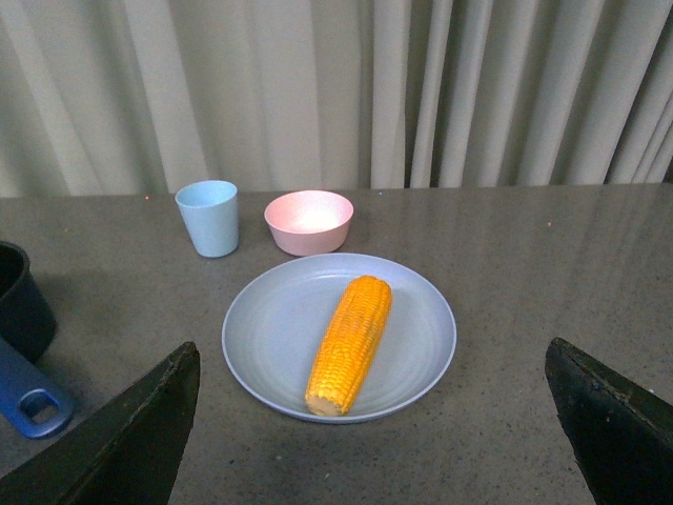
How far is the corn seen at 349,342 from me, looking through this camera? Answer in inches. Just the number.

13.9

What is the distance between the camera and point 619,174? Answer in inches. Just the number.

27.8

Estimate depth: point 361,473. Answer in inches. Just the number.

12.1

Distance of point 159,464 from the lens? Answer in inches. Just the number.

3.2

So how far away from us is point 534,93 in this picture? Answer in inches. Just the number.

26.0

